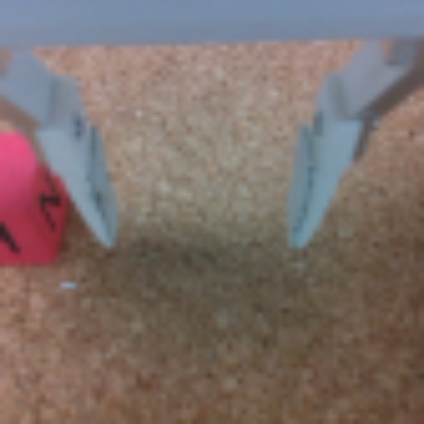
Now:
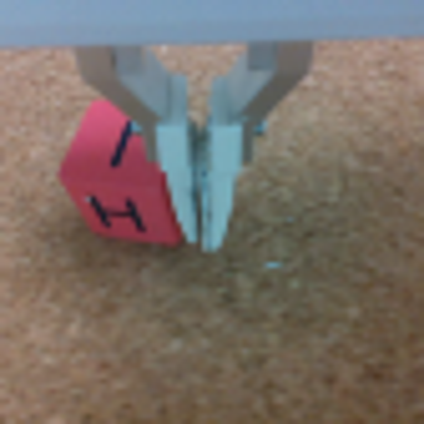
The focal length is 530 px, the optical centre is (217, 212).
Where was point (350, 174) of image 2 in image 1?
[159, 197]
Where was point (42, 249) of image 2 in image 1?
out of view
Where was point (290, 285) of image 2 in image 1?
[81, 303]
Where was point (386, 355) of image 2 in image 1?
[159, 366]
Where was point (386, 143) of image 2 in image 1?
[197, 169]
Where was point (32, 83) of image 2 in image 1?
out of view
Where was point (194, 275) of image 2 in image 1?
out of view
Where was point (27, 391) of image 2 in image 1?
out of view
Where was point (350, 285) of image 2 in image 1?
[139, 301]
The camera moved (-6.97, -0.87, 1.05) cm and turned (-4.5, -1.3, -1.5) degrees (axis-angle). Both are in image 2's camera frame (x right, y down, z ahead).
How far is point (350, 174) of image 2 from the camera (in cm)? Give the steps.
In image 1: (159, 197)
Lens distortion: small
Corrected for the turn = (159, 197) rotated by (4.5, 1.3, 1.5) degrees = (172, 154)
Parallax in x = 172 - 350 = -178 px
Pixels from centre = 172 - 217 = -45 px
Depth = (focal length · move right - pixels from centre · move ahead) / parallax = (530 · (-6.97) - (-45) · 1.05) / (-178) = (-3694.1 - (-47.25)) / (-178) = -3646.85 / (-178) = 20.5 cm
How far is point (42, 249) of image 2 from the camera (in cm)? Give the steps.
In image 1: out of view, so can't triangulate
Depth ≈ 19.3 cm
